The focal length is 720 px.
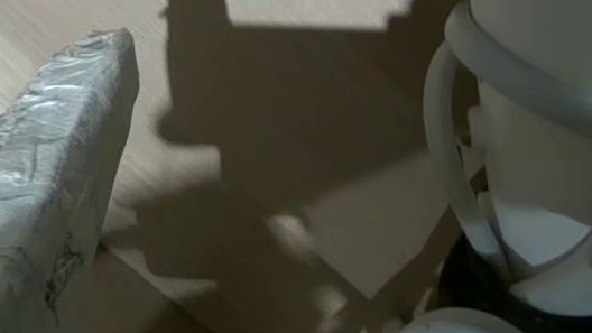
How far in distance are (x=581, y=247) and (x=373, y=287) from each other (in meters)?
0.08

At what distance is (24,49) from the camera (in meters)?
0.17

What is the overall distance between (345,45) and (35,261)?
3.58 inches

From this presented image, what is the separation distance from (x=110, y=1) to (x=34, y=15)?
1.9 centimetres

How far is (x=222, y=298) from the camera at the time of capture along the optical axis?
0.20 m

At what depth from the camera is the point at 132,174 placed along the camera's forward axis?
186mm

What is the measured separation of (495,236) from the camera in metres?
0.13

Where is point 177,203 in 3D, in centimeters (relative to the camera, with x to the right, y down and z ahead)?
(-3.0, 0.9, 18.6)

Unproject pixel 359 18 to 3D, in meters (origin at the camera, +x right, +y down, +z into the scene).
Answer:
(0.014, -0.032, 0.151)

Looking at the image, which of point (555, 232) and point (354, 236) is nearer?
point (555, 232)

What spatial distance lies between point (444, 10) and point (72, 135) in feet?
0.28

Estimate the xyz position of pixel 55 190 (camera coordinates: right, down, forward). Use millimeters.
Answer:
(-28, 2, 87)

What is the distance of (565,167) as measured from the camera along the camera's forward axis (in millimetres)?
107

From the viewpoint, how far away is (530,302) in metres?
0.12

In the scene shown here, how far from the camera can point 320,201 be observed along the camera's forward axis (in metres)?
0.18

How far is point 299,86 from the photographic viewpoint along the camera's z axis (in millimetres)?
162

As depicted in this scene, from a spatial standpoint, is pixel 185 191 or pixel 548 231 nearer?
pixel 548 231

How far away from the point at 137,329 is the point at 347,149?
0.238 ft

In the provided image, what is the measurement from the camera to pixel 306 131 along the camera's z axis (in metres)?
0.17
